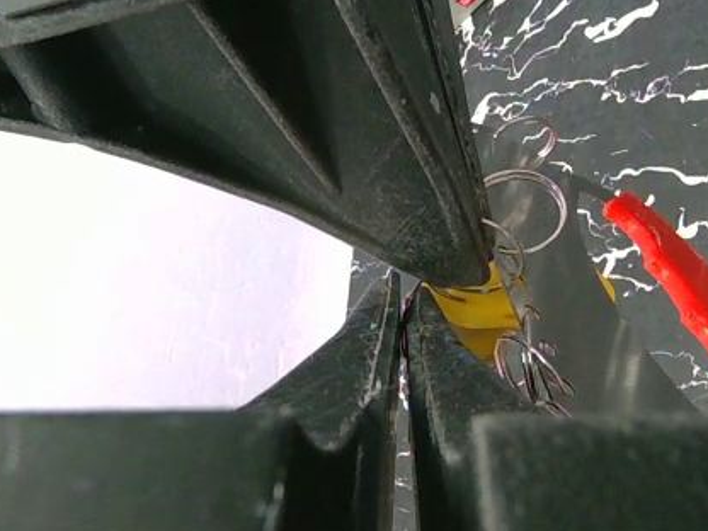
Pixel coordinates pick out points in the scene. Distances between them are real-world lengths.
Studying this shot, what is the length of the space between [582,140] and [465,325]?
272 mm

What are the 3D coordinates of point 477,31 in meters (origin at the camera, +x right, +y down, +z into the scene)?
(0.093, -0.176, 0.486)

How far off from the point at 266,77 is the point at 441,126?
1.17 inches

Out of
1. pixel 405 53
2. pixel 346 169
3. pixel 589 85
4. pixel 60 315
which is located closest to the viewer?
pixel 405 53

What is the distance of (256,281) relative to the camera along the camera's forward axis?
614mm

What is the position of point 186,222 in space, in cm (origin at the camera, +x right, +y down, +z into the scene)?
(-14.4, -3.8, 59.0)

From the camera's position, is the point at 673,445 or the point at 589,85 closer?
the point at 673,445

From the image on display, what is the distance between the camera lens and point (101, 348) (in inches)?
22.01

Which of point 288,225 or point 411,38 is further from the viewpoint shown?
point 288,225

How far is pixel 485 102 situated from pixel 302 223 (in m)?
0.23

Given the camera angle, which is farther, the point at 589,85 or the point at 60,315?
the point at 60,315

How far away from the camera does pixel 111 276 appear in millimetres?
563

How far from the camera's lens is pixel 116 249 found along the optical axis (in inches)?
22.27

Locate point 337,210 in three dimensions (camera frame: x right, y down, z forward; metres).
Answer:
(-0.003, -0.011, 0.129)

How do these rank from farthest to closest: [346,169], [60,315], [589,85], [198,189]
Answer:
[198,189] → [60,315] → [589,85] → [346,169]

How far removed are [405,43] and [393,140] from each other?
0.02 m

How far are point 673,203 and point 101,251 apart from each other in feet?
1.43

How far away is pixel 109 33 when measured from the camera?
0.11 meters

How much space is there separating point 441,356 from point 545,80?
0.35 metres

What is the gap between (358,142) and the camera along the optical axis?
116 millimetres

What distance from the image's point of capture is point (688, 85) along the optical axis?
31.6cm

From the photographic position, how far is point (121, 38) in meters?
0.11

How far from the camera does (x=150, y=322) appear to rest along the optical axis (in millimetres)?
575
